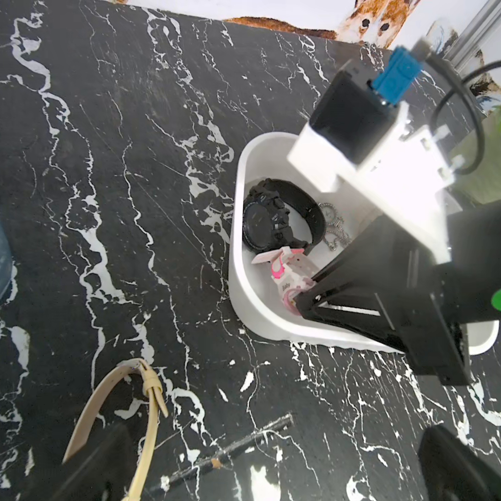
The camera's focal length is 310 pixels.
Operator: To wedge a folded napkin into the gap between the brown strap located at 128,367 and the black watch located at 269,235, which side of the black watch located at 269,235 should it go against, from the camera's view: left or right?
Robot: left
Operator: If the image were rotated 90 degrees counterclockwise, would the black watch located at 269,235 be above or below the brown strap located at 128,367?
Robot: above
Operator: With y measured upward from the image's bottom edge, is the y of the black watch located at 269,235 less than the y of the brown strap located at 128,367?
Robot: no
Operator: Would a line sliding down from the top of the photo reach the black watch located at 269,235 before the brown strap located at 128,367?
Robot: yes
